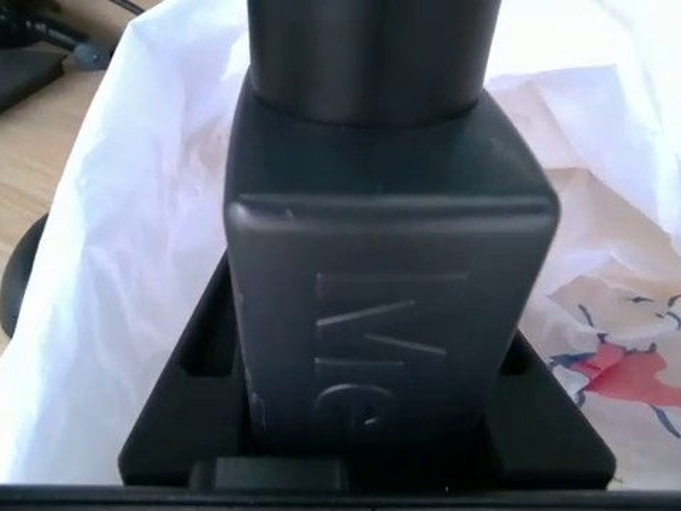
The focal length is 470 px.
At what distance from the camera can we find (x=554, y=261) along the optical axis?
210 mm

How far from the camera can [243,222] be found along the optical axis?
0.048 meters

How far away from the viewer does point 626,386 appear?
0.570ft

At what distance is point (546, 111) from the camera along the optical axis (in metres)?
0.175

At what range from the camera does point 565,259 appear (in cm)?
20.9

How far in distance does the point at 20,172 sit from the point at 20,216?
0.051 m

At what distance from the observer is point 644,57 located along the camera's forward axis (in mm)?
151

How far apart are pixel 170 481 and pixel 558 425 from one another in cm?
5.8

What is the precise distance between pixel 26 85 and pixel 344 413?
1.314 ft

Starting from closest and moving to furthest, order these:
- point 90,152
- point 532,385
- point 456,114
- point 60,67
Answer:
point 456,114 < point 532,385 < point 90,152 < point 60,67

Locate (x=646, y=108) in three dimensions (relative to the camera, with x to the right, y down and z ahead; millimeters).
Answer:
(99, -48, 159)

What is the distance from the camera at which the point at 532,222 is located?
5.1 centimetres

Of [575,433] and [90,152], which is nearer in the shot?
[575,433]

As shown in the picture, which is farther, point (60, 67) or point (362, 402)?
point (60, 67)

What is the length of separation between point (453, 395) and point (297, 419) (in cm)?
2.3

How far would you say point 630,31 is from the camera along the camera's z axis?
5.81 inches

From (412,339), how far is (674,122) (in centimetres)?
15.0

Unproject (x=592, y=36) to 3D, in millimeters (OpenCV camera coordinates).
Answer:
(77, -67, 150)

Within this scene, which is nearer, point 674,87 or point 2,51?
point 674,87

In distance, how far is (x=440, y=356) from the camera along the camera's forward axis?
0.063 metres

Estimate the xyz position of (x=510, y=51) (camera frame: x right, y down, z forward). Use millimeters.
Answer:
(55, -67, 158)

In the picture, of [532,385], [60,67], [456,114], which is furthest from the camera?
[60,67]
